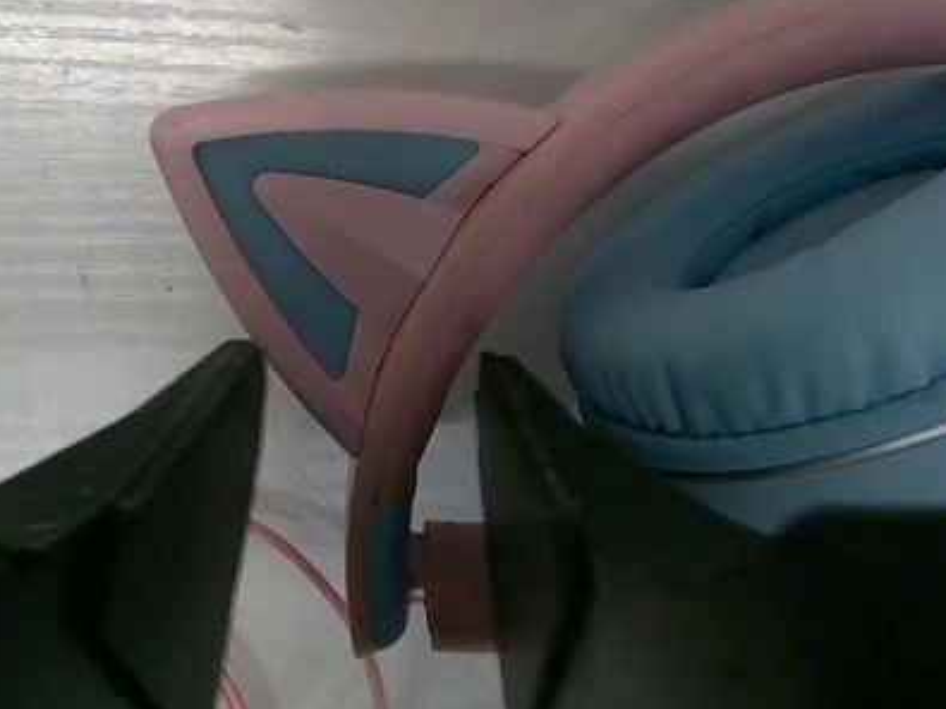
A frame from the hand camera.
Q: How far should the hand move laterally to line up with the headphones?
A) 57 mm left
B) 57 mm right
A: B
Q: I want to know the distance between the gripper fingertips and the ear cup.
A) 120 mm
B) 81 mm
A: B
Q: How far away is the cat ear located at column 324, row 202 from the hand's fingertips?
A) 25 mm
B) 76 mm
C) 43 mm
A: C
